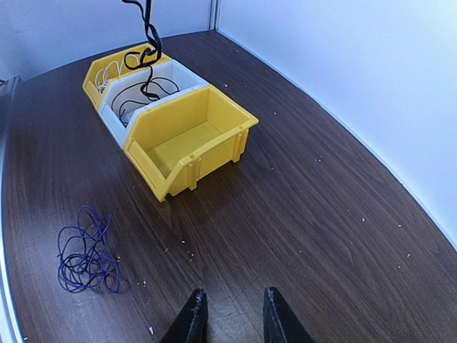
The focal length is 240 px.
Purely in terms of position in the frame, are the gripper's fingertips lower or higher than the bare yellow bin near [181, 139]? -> lower
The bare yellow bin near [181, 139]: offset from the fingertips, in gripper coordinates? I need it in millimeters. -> 91 millimeters left / 32 millimeters down / 342 millimeters forward
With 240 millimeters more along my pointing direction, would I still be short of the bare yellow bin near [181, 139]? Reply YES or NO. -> YES
